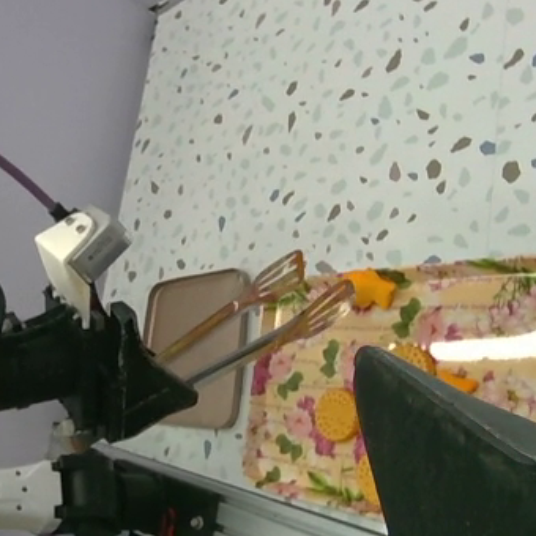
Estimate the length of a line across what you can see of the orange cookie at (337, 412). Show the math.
Real size ≈ 4.6 cm
Endpoints: (337, 388), (337, 440)
Apparent size = 440 - 388 = 52 px
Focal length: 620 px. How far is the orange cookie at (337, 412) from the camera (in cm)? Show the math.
Distance from the camera = focal length * real size / apparent size = 620 * 4.6 / 52 = 54.8 cm
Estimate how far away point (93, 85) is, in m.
1.037
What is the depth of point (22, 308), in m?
0.946
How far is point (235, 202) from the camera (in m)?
0.771
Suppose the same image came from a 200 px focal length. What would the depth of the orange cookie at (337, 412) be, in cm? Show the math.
Distance from the camera = focal length * real size / apparent size = 200 * 4.6 / 52 = 17.7 cm
